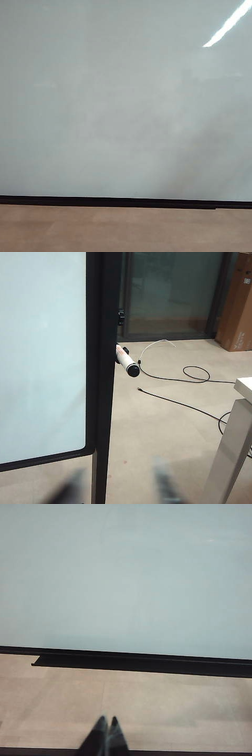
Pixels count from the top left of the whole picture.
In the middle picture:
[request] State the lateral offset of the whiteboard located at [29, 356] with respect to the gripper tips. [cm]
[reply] 13.0 cm left.
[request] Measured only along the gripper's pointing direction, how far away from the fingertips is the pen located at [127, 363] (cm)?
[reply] About 18.9 cm.
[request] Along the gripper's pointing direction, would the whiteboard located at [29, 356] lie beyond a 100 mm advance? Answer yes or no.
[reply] Yes.
